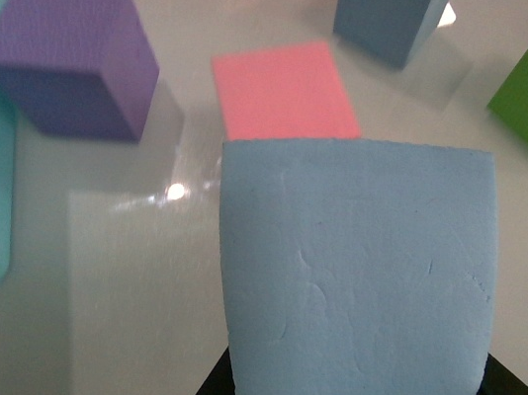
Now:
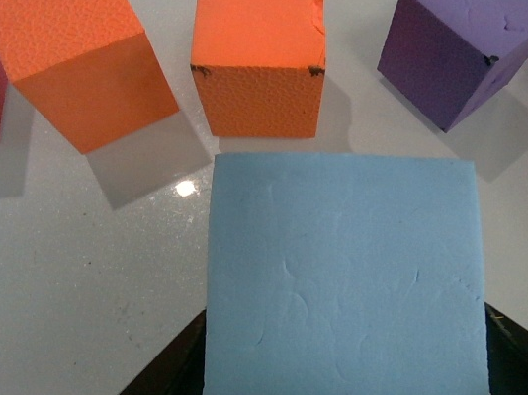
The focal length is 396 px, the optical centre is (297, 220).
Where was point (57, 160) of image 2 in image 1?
out of view
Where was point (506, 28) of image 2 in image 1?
out of view
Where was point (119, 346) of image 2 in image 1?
[267, 42]
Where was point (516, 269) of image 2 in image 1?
[510, 0]
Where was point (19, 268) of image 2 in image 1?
[188, 9]
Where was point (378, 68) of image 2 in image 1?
out of view
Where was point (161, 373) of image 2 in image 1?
on the gripper
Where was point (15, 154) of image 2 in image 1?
out of view
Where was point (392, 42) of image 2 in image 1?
out of view
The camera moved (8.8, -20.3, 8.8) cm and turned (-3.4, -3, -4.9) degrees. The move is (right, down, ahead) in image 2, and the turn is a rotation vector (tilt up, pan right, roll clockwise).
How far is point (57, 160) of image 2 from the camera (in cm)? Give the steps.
Same point in image 1: out of view, so can't triangulate
Estimated depth ≈ 21.6 cm
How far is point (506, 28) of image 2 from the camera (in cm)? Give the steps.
Same point in image 1: out of view, so can't triangulate
Estimated depth ≈ 17.9 cm
